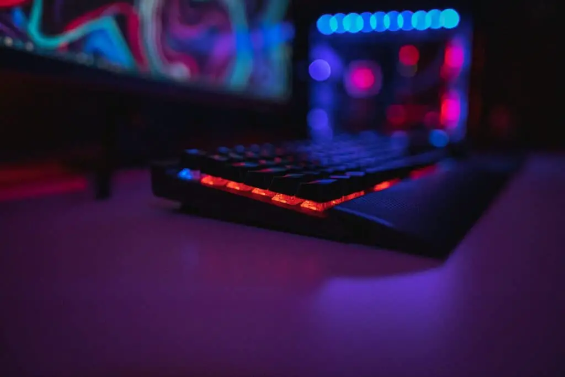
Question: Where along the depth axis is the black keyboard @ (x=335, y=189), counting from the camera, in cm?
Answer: About 47.6 cm from the camera.

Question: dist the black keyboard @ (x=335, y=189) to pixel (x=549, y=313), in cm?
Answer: I get 16.7 cm.

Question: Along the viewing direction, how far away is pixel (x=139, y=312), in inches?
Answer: The camera is 14.2 in from pixel (x=139, y=312).

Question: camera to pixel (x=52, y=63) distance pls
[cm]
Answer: The camera is 56.1 cm from pixel (x=52, y=63).

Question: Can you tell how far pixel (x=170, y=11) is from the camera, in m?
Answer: The depth is 0.714 m.

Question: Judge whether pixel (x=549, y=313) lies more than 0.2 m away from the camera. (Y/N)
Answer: Y

